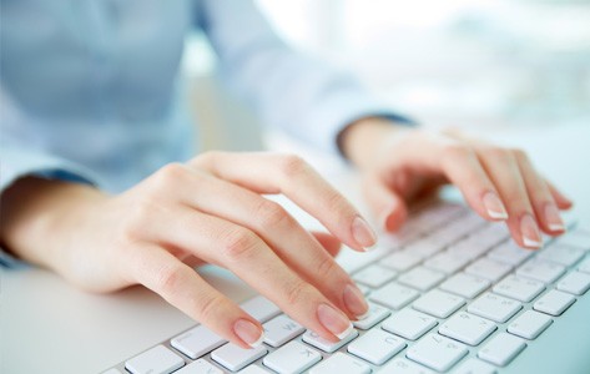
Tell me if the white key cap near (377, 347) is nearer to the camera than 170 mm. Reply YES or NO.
NO
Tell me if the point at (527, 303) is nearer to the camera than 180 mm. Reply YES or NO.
NO
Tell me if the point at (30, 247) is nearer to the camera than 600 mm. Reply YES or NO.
YES
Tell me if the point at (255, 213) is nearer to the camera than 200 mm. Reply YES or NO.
NO
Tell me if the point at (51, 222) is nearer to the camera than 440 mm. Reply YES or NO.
YES
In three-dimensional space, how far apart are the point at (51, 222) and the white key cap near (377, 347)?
5.6 in
